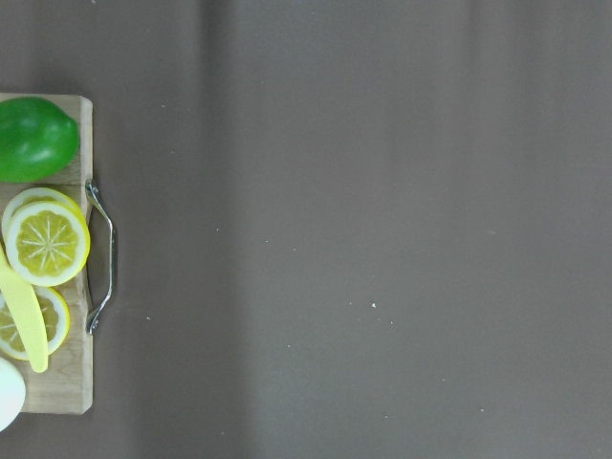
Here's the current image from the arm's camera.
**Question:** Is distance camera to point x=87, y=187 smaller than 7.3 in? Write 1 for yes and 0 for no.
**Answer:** 0

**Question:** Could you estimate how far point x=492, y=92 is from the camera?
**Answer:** About 13.3 in.

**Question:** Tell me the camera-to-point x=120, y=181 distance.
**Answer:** 13.3 in or so.

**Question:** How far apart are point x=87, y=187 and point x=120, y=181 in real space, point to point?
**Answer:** Roughly 0.9 in in a straight line.

